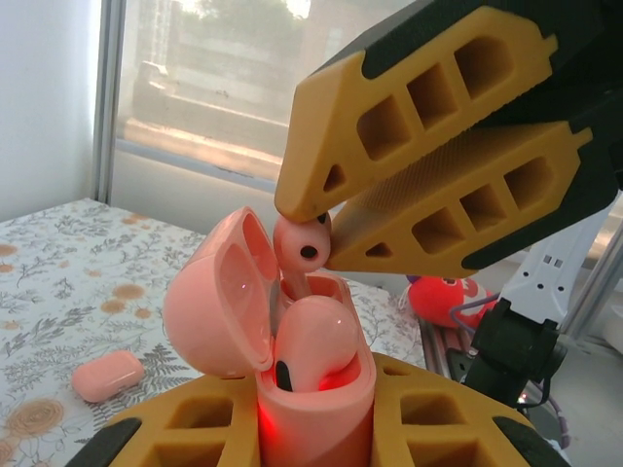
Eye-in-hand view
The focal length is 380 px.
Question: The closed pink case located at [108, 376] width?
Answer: The closed pink case located at [108, 376]: about 4.1 cm.

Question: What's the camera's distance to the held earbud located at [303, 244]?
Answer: I'd estimate 9.0 cm.

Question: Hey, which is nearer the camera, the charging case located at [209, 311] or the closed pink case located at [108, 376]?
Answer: The charging case is closer to the camera.

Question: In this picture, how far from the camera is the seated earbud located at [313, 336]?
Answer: 6.5 cm.

